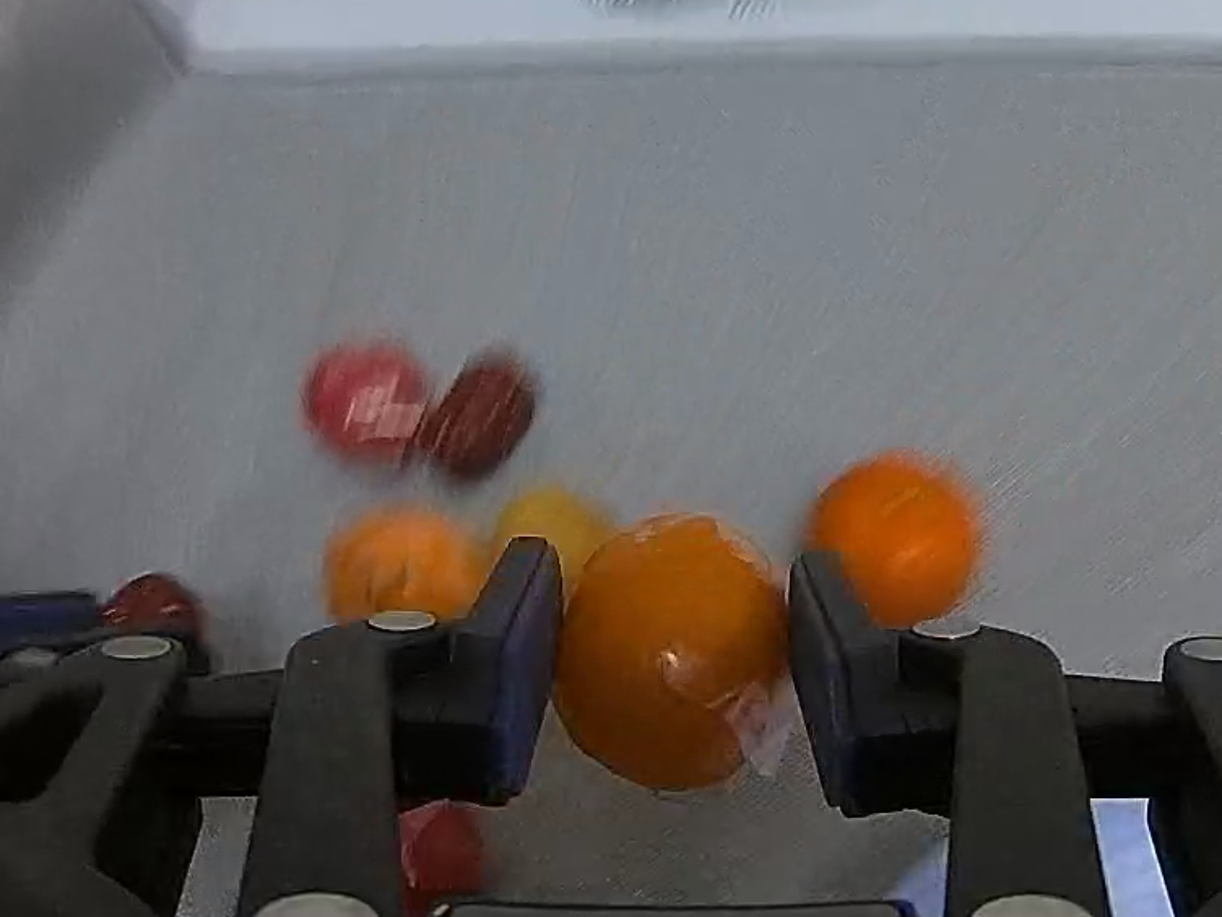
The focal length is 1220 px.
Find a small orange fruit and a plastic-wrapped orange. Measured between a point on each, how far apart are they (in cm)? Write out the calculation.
Small orange fruit: pixel (899, 522), depth ~ 23.7 cm
Plastic-wrapped orange: pixel (673, 625), depth ~ 13.5 cm
Difference across the image ~ 4.5 cm
Depth difference = 23.7 - 13.5 = 10.2 cm
Distance = sqrt(difference across the image**2 + depth difference**2) = sqrt(4.5**2 + 10.2**2) = 11.1 cm
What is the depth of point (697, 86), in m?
0.38
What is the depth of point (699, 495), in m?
0.28
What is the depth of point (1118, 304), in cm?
28.8
